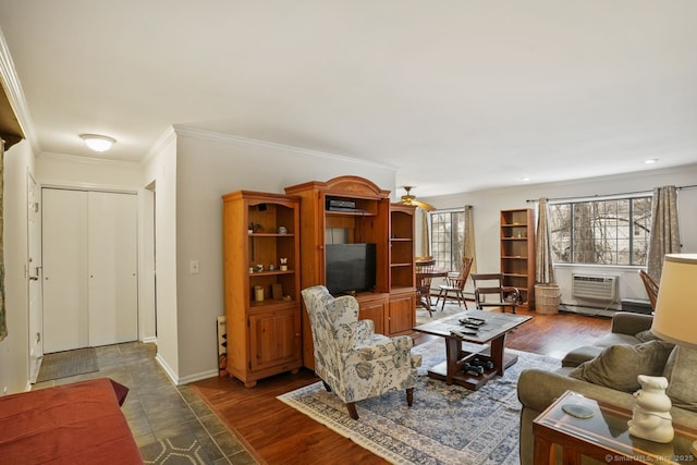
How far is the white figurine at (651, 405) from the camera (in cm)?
137.2
